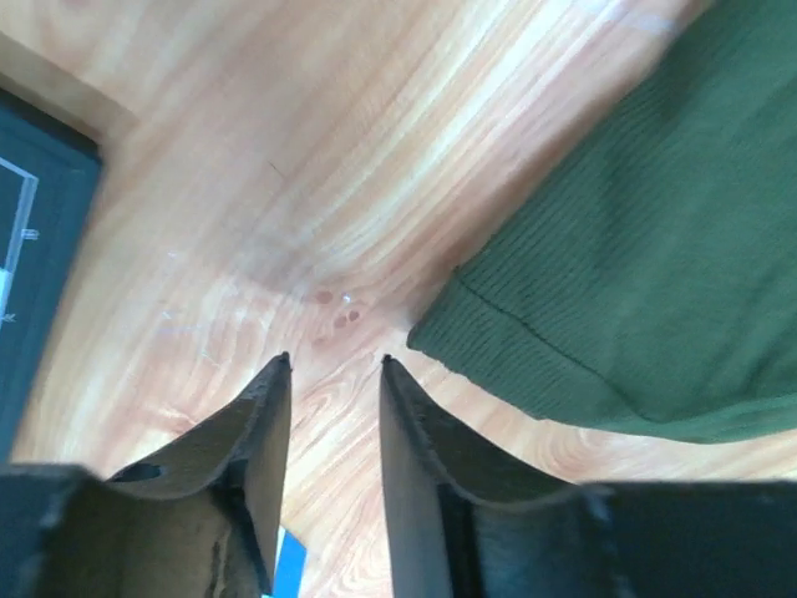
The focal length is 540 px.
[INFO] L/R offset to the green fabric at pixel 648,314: 3 in right.
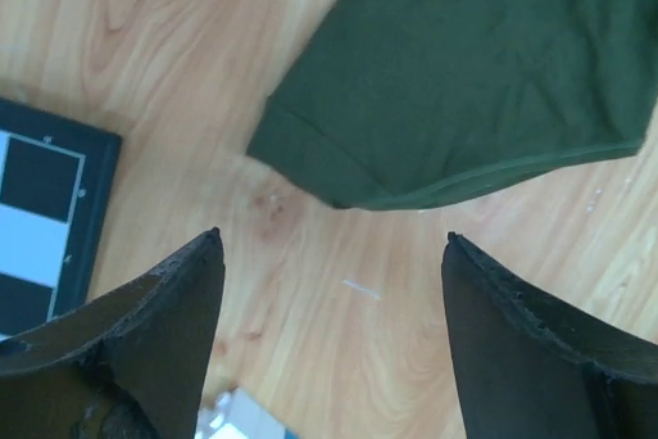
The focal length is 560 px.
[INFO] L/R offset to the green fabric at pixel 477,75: 3 in right.
